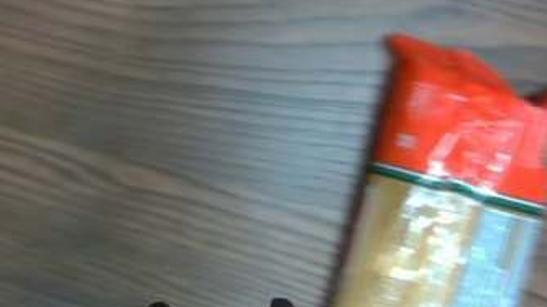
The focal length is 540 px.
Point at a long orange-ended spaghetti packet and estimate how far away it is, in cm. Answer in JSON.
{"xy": [459, 183], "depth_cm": 24.2}
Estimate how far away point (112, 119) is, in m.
0.276
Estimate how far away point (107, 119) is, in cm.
27.6
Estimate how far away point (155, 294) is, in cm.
27.7
